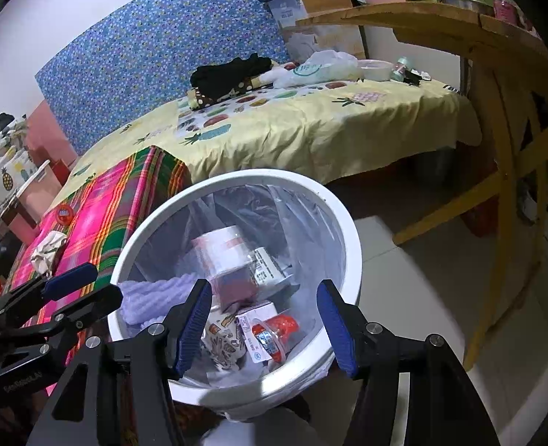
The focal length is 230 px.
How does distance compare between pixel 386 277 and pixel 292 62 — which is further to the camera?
pixel 292 62

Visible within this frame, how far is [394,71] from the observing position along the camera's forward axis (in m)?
0.718

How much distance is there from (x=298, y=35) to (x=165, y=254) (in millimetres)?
1225

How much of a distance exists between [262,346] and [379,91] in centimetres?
80.4

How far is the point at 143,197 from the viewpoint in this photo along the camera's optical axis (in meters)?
0.320

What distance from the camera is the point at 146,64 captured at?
0.948 metres

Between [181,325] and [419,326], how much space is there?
2.179 feet

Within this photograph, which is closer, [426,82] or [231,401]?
[231,401]

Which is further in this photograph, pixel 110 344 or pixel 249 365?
pixel 249 365

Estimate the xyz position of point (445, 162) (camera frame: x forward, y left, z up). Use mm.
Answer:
(662, -663, 235)

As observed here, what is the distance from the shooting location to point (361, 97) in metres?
0.596

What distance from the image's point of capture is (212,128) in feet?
2.106

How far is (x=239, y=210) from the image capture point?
286 mm

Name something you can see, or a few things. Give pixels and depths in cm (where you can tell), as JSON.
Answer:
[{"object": "bin", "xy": [354, 250], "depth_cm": 15.4}, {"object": "carton", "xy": [227, 257]}]

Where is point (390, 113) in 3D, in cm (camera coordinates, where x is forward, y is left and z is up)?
(51.9, -32.8, 30.6)

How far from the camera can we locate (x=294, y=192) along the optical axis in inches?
9.26

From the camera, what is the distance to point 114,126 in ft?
3.692

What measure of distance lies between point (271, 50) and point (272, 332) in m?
1.497
